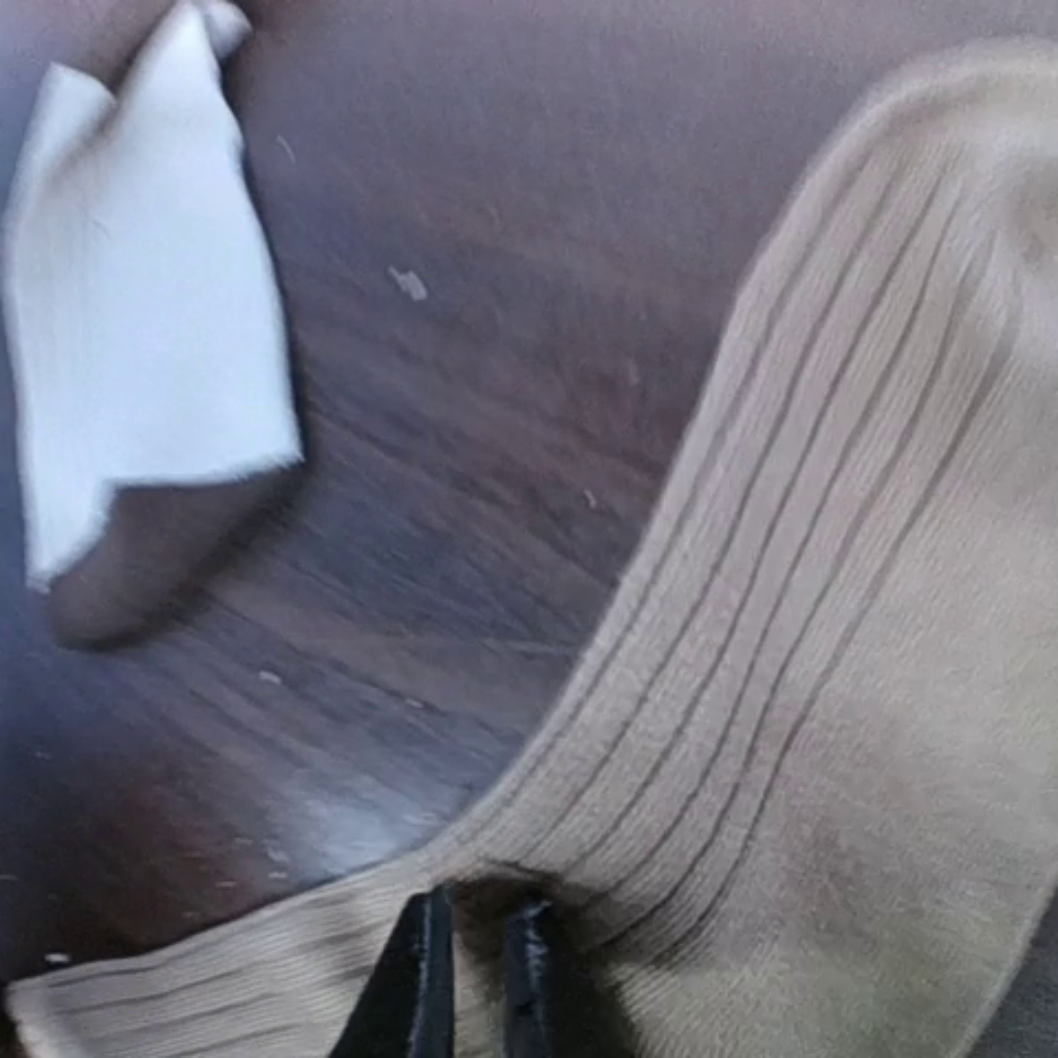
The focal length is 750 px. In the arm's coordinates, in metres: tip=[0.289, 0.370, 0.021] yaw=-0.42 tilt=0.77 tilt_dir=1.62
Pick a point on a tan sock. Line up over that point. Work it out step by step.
Tan sock: at (810, 787)
Spot straight below the gripper: (495, 913)
Gap right in the picture: about 0.044 m
Gap up in the picture: about 0.017 m
Picture right, in the arm's axes = (cos(yaw), sin(yaw)) = (cos(-0.42), sin(-0.42)) = (0.913, -0.408)
Picture up, in the arm's axes = (-sin(yaw), cos(yaw)) = (0.408, 0.913)
Move = gap right * picture right + gap up * picture up = 0.044 * (0.913, -0.408) + 0.017 * (0.408, 0.913) = (0.047, -0.002) m
Goal = tip + move = (0.289, 0.370) + (0.047, -0.002) = (0.336, 0.368) m
Distance to move = sqrt(0.047^2 + (-0.002)^2) = 0.047 m
Lined up already (within 0.02 m)? 0.047 >= 0.02, so no
